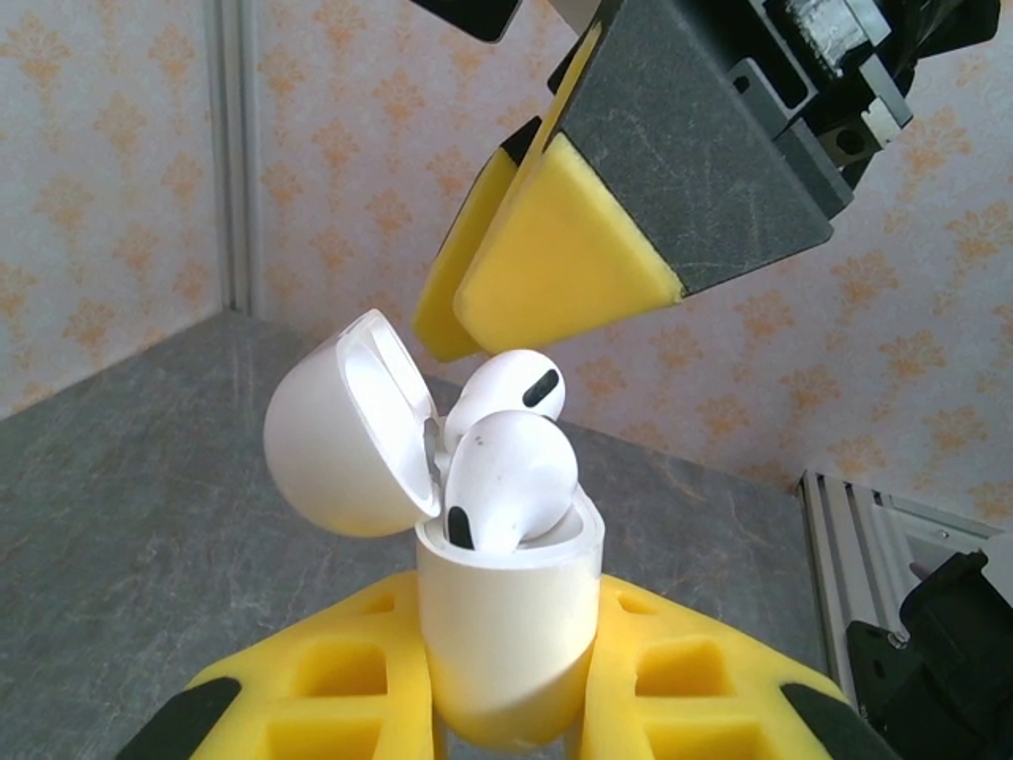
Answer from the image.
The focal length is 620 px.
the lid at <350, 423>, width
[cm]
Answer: 2.1 cm
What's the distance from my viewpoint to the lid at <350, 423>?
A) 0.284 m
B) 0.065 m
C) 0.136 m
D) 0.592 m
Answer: B
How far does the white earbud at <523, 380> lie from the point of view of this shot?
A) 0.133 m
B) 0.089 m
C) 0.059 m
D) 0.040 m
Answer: B
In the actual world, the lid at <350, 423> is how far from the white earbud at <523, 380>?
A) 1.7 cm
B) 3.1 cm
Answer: B
